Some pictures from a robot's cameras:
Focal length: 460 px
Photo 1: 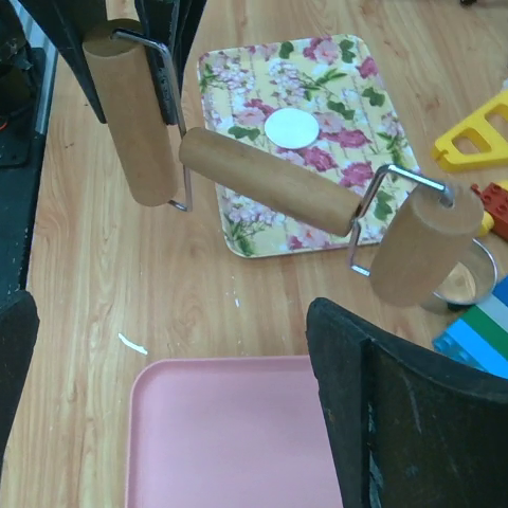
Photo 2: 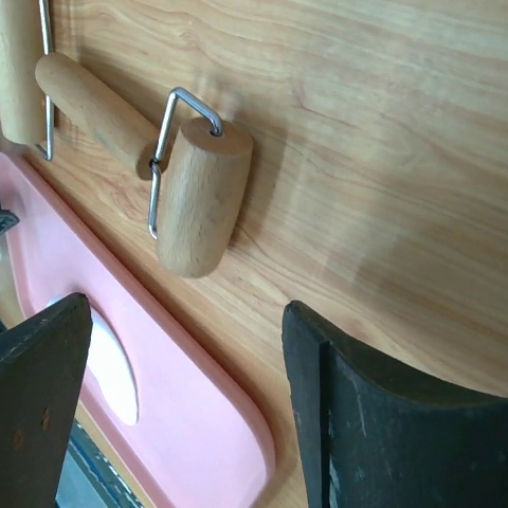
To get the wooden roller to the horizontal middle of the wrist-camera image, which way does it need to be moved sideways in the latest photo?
Right.
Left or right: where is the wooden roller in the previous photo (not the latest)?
Right.
